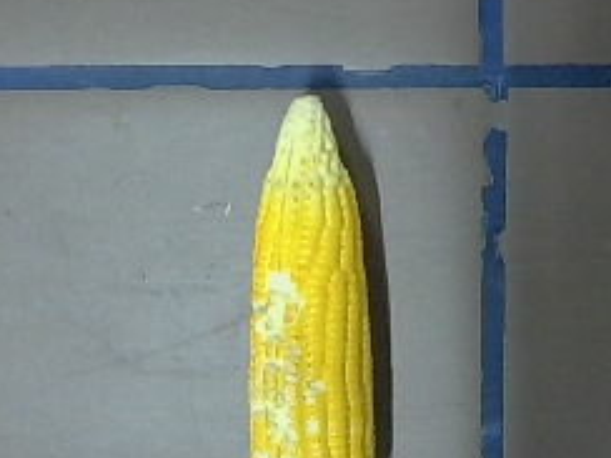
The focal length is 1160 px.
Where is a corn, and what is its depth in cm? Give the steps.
Pixel: (311, 341)
Endpoints: (249, 322), (371, 322)
Span in pixels = 371 − 249 = 122 px
Actual span ≈ 4.9 cm
Depth = focal length × actual span ÷ span in pixels = 1160 × 4.9 ÷ 122 = 46.6 cm
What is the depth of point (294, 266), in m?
0.456
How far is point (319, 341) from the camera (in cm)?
45.7
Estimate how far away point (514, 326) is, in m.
0.500
